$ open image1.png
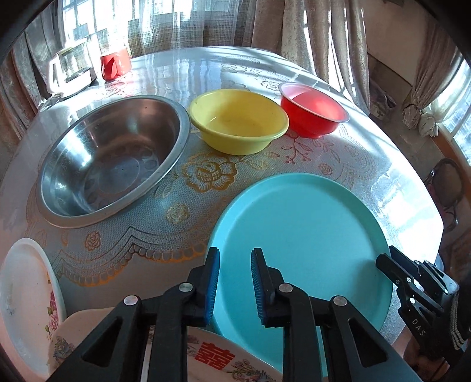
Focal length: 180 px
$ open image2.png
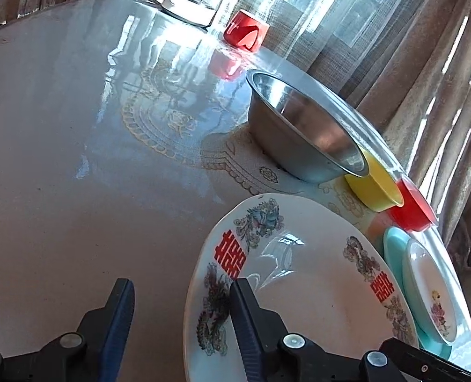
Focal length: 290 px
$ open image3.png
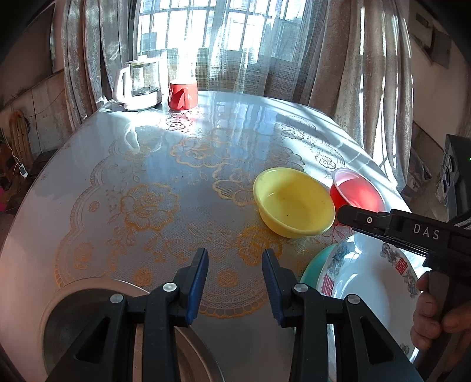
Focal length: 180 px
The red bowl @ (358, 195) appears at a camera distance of 28.6 cm.
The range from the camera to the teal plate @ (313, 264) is 19.2 cm.
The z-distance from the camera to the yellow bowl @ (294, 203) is 26.9 cm.
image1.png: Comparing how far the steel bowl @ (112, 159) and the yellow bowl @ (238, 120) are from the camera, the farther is the yellow bowl.
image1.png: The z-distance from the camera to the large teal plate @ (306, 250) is 15.4 cm.
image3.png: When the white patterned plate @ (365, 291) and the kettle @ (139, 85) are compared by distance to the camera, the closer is the white patterned plate.
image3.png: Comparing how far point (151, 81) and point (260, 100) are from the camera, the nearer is point (151, 81).
